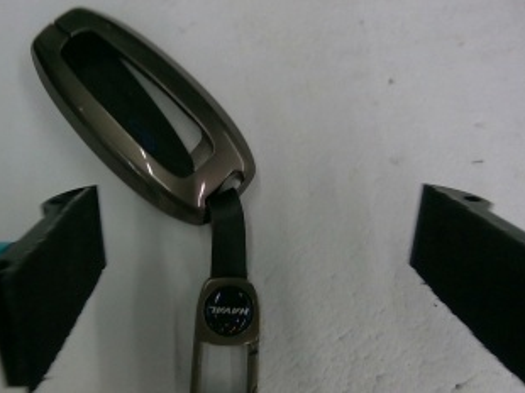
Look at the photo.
Find the true width of the black strap located at (222, 202).
=> Roughly 10 millimeters
What size is the black strap located at (222, 202) along its longest edge?
=> Roughly 27 millimeters
What's the camera depth reading for the black strap located at (222, 202)?
=> Roughly 118 millimeters
